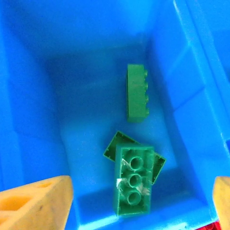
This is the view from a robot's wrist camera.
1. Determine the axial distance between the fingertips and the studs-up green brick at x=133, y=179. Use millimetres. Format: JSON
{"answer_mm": 61}
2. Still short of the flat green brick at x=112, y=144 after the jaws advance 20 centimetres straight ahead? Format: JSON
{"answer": false}
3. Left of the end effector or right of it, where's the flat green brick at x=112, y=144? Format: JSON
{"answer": "left"}
